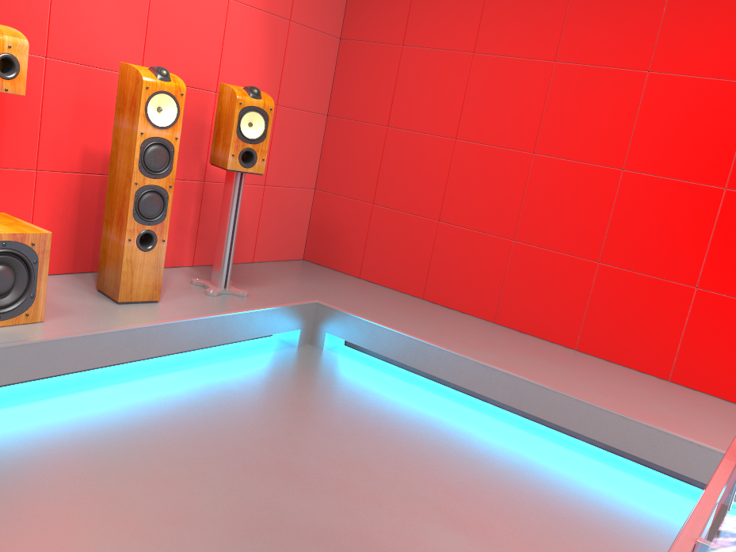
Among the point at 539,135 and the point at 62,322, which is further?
the point at 539,135

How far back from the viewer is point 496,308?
13.5 ft

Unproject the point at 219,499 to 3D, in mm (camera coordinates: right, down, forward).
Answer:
(-468, 703, 2201)

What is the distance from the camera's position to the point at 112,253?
10.4ft

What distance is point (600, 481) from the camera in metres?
2.85

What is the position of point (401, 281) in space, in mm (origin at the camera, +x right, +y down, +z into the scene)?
(212, 36, 4483)

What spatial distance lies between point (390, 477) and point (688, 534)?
157cm

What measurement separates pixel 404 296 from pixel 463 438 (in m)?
1.49

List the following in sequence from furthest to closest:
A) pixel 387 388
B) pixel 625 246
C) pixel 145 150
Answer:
pixel 625 246 → pixel 387 388 → pixel 145 150

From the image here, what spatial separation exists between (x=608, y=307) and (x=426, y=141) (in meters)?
1.47

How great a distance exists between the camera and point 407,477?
257 centimetres

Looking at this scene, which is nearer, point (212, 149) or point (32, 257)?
point (32, 257)

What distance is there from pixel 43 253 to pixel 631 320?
2.82 m

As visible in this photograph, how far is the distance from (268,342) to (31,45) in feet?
5.90

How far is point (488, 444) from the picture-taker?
3.01 m

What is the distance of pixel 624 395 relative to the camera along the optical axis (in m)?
3.21

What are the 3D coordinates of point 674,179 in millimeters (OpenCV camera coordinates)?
(1538, -484, 3526)

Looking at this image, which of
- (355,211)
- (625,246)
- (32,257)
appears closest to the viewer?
(32,257)

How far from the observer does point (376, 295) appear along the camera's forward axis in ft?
14.0

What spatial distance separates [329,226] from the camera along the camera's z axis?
4.79m

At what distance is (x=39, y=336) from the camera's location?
2591 millimetres

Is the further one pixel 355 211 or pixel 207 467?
pixel 355 211

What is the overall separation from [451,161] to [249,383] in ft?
6.18
